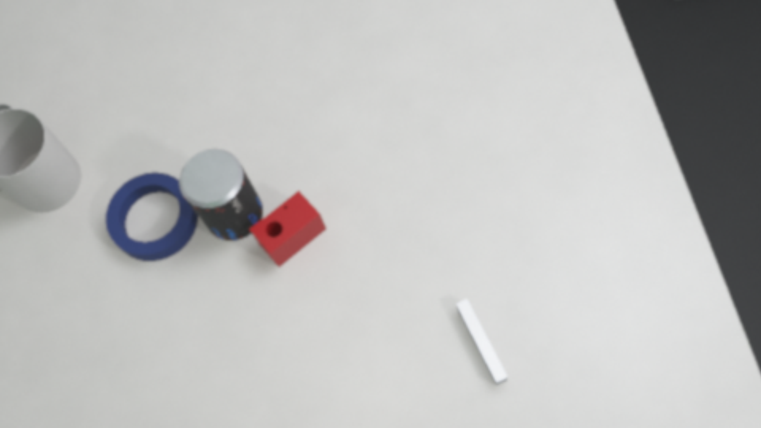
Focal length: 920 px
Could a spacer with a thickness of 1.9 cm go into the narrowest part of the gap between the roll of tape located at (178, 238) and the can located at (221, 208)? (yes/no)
no
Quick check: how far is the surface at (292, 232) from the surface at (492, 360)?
27.3 cm
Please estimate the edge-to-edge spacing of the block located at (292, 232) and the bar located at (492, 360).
18.9 cm
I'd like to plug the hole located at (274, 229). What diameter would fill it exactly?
2.1 cm
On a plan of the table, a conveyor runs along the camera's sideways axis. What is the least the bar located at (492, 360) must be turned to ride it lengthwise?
66°
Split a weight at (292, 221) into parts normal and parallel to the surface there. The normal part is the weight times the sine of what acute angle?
89°
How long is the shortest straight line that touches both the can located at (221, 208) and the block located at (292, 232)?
1.5 cm
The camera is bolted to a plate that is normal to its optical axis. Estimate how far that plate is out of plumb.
66°
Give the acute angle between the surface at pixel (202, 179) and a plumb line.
90°
